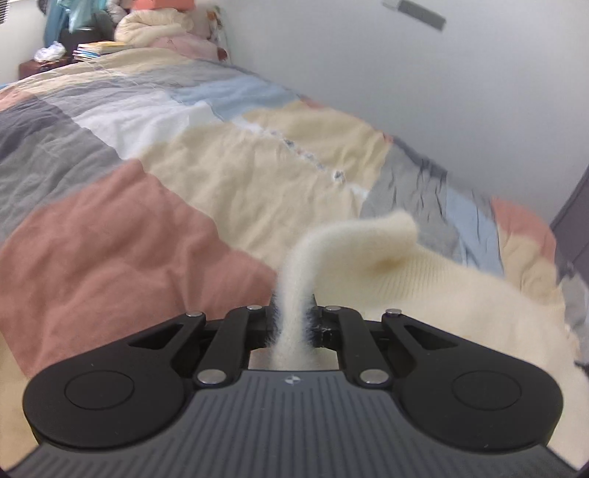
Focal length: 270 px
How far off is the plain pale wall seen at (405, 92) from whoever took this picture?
I'd estimate 1.334 m.
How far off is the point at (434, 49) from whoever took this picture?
I'd estimate 1.135 m.
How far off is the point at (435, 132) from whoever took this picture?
I'd estimate 1.395 m.
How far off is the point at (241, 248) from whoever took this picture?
I'd estimate 0.227 m.
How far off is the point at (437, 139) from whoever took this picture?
I'd estimate 1.411 m.
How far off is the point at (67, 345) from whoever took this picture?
I'd estimate 0.106 m.
